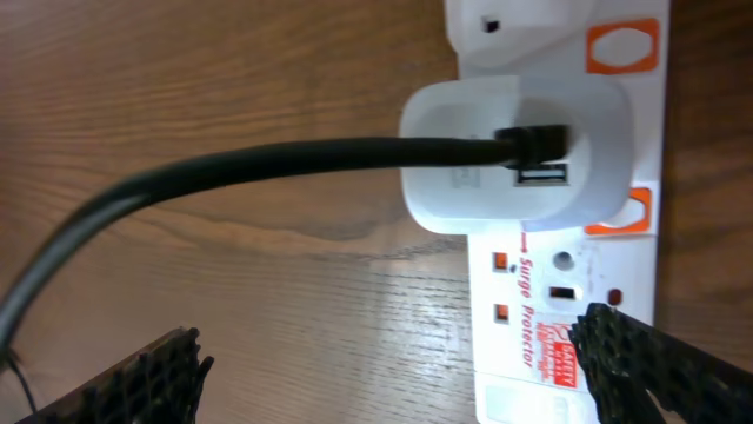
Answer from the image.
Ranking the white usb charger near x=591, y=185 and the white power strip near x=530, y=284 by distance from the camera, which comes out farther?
The white power strip.

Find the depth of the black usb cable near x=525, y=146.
3.0 inches.

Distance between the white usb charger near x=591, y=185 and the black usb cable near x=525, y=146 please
1.6 inches.

